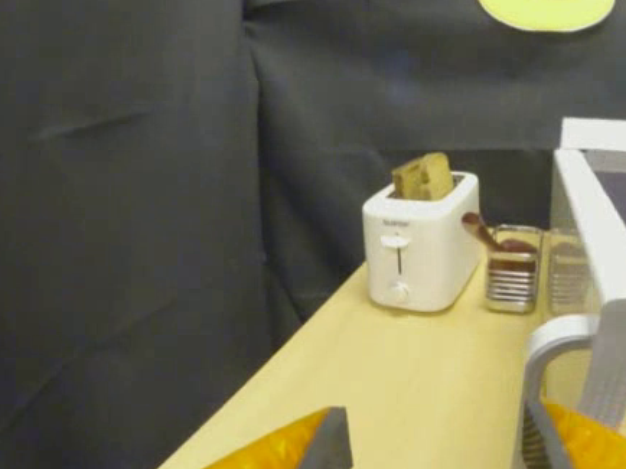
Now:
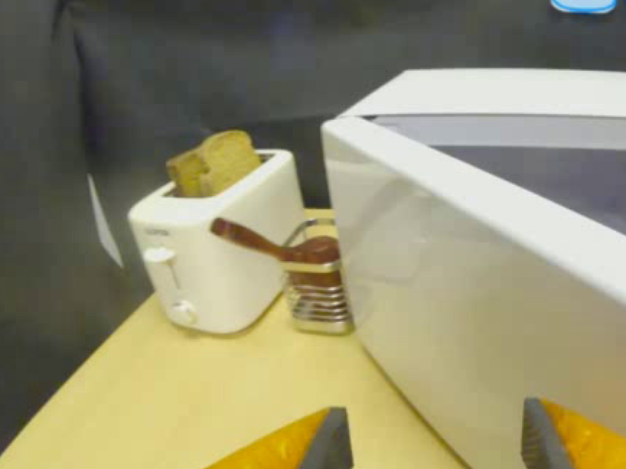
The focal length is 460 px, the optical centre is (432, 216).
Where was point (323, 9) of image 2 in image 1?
[482, 58]
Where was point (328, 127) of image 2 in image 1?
[556, 154]
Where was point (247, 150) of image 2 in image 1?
[446, 170]
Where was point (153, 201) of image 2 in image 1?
[379, 200]
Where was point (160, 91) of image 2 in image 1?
[334, 113]
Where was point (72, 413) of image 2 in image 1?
[293, 370]
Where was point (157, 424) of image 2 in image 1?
[389, 374]
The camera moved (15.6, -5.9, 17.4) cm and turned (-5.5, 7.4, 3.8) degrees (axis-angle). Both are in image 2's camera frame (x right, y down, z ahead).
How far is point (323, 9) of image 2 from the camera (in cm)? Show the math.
Same point in image 1: (482, 58)
Lens distortion: too large to triangulate
Depth: about 68.8 cm
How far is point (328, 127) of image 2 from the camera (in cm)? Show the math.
Same point in image 1: (556, 154)
Lens distortion: too large to triangulate
Depth: about 34.7 cm
